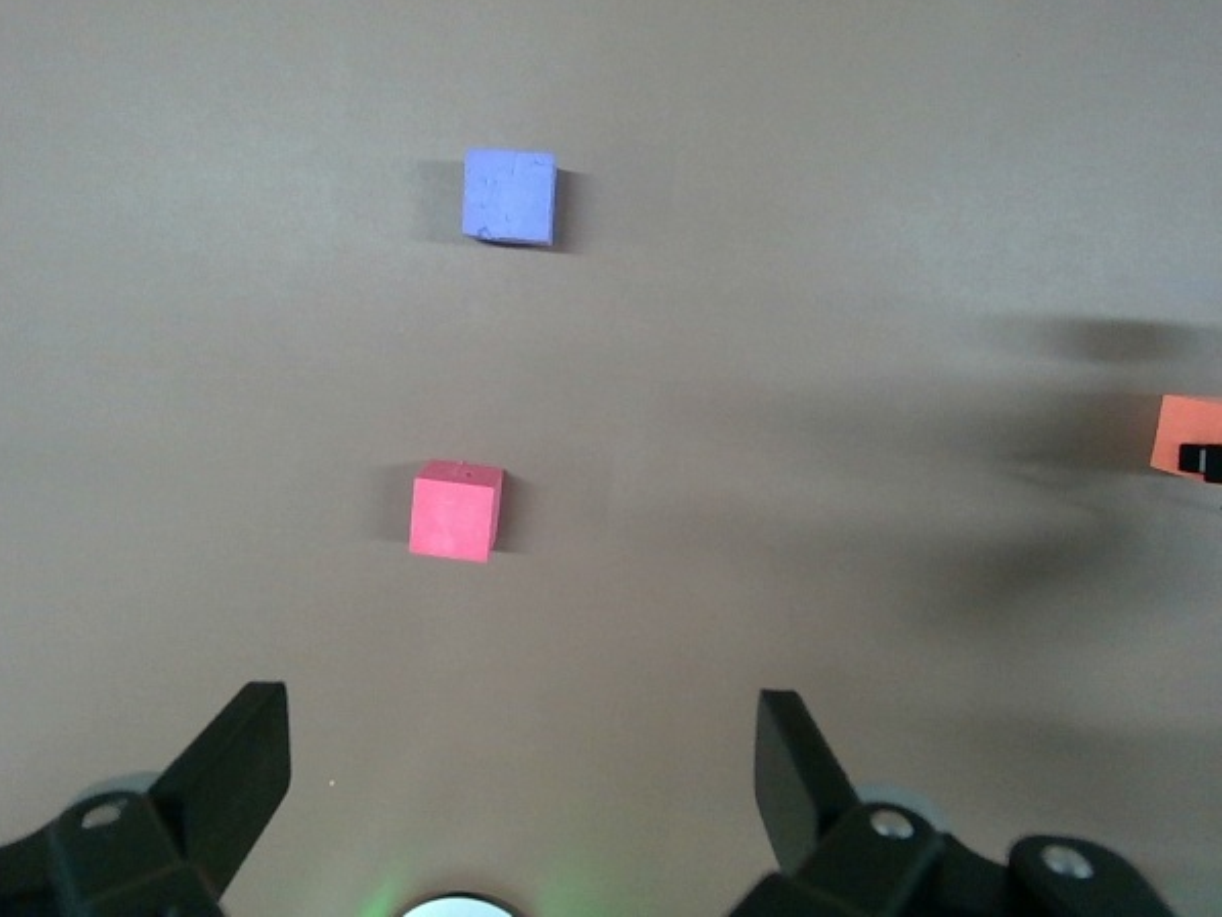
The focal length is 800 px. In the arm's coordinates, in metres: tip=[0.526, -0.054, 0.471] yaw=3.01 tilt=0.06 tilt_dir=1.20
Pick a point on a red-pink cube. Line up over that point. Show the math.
Red-pink cube: at (455, 496)
Where the gripper would land: (568, 428)
Error right in the picture: about -0.083 m
Error up in the picture: about -0.041 m
Picture right, in the arm's axes = (cos(yaw), sin(yaw)) = (cos(3.01), sin(3.01)) = (-0.991, 0.131)
Picture up, in the arm's axes = (-sin(yaw), cos(yaw)) = (-0.131, -0.991)
Move = error right * picture right + error up * picture up = -0.083 * (-0.991, 0.131) + (-0.041) * (-0.131, -0.991) = (0.088, 0.030) m
Target = tip + move = (0.526, -0.054) + (0.088, 0.030) = (0.614, -0.024) m
Length of the move = sqrt(0.088^2 + 0.030^2) = 0.093 m
Lined up to begin with (within 0.02 m)? 0.093 >= 0.02, so no
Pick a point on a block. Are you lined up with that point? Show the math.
Block: at (510, 185)
Where the gripper would land: (568, 428)
Error right in the picture: about -0.036 m
Error up in the picture: about 0.178 m
Picture right, in the arm's axes = (cos(yaw), sin(yaw)) = (cos(3.01), sin(3.01)) = (-0.991, 0.131)
Picture up, in the arm's axes = (-sin(yaw), cos(yaw)) = (-0.131, -0.991)
Move = error right * picture right + error up * picture up = -0.036 * (-0.991, 0.131) + 0.178 * (-0.131, -0.991) = (0.012, -0.181) m
Target = tip + move = (0.526, -0.054) + (0.012, -0.181) = (0.538, -0.235) m
Length of the move = sqrt(0.012^2 + (-0.181)^2) = 0.181 m
Lined up (within 0.02 m)? 0.181 >= 0.02, so no
